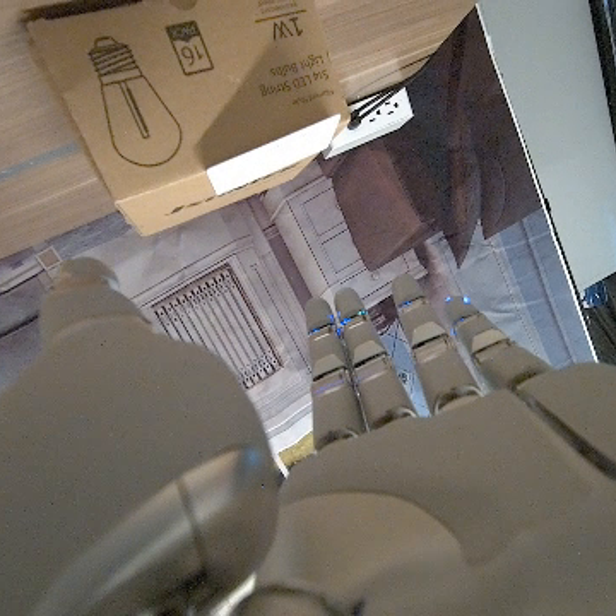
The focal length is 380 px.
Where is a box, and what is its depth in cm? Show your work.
Pixel: (197, 82)
Edges: (80, 128), (324, 39)
Apparent span = sqrt((324 - 80)^2 + (128 - 39)^2) = 260 px
True span ≈ 15.0 cm
Distance from the camera = focal length * true span / apparent span = 380 * 15.0 / 260 = 21.9 cm
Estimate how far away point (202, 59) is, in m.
0.214
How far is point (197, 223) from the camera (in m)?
0.610
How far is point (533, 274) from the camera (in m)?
0.733
